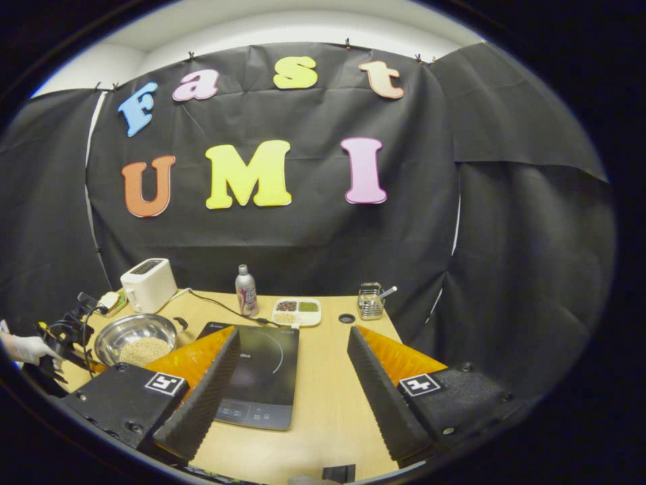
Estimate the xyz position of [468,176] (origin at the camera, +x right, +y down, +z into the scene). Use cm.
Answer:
(59.1, -29.6, 67.1)

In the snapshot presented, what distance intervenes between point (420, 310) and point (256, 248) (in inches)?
32.01

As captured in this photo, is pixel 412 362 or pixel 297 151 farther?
pixel 297 151

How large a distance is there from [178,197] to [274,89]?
671 mm

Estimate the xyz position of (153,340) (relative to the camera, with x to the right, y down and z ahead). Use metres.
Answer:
(-0.453, 0.309, 0.396)

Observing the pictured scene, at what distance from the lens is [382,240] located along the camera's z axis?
2.702ft

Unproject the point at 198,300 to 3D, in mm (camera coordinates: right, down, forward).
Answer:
(-470, 251, 700)

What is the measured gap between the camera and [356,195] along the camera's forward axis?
77.9 centimetres

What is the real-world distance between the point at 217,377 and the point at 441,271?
968 mm

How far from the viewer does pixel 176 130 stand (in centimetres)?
65.7

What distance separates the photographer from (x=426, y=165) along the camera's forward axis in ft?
2.444

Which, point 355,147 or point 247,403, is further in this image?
point 355,147

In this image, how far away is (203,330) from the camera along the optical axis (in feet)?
1.594

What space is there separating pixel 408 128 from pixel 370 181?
32.3cm

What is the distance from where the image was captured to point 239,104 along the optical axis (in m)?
0.679

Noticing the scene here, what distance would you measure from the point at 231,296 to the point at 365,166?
0.755 metres

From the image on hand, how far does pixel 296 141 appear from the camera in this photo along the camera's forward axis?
747 mm

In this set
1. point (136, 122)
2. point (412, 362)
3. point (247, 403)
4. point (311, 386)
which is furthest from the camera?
point (136, 122)

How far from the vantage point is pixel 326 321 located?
622 mm

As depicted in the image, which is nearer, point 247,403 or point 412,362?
point 412,362

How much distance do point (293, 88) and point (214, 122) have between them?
37.4 centimetres

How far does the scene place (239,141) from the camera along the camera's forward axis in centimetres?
72.9

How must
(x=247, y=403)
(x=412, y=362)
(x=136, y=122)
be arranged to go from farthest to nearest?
(x=136, y=122), (x=247, y=403), (x=412, y=362)
